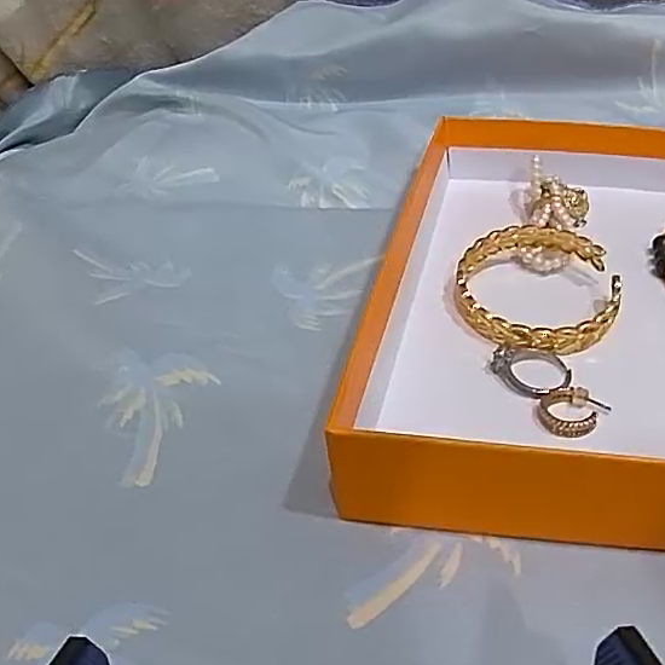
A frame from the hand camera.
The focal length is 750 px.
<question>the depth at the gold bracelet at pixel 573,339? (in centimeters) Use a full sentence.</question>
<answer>The distance from the camera to the gold bracelet at pixel 573,339 is 22.7 centimeters.</answer>
